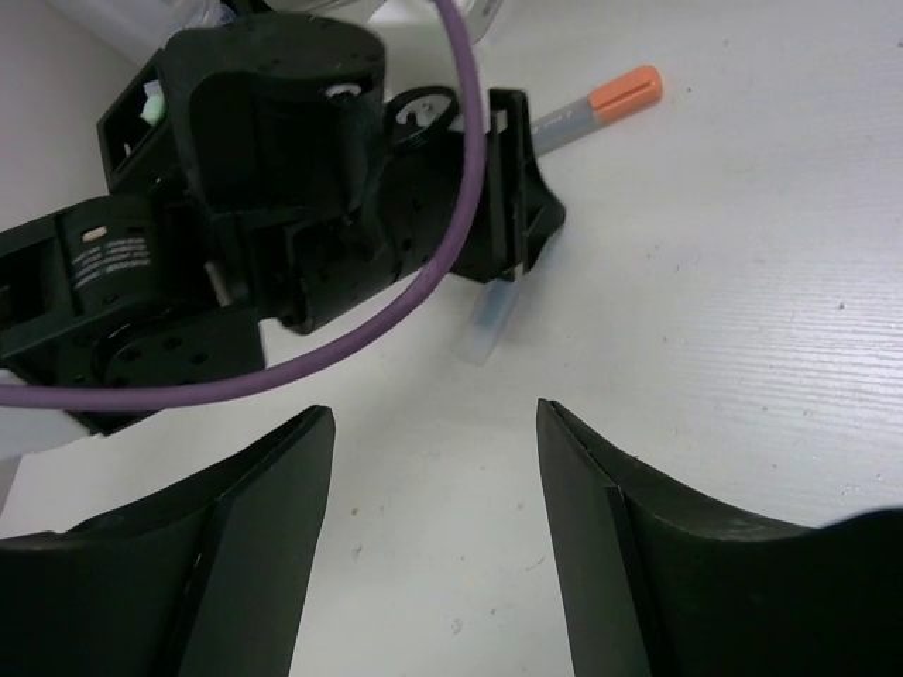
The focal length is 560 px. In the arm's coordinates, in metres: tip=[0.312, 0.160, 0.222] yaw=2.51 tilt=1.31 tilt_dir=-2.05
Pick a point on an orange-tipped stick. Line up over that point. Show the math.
Orange-tipped stick: pixel (600, 106)
Going straight down, the gripper lands at: (629, 495)
Offset right in the image ≈ 0.022 m, ignoring height (the point only appears left of the landing spot because of the viewpoint)
Offset up in the image ≈ 0.246 m
Image right, in the arm's axes = (cos(yaw), sin(yaw)) = (cos(2.51), sin(2.51)) = (-0.807, 0.590)
Image up, in the arm's axes = (-sin(yaw), cos(yaw)) = (-0.590, -0.807)
Move = offset right × image right + offset up × image up = 0.022 × (-0.807, 0.590) + 0.246 × (-0.590, -0.807) = (-0.163, -0.186) m
New position = tip + move = (0.312, 0.160) + (-0.163, -0.186) = (0.149, -0.026) m
Distance to move = √((-0.163)² + (-0.186)²) = 0.247 m
Already lined up (within 0.02 m)? 0.247 ≥ 0.02, so no
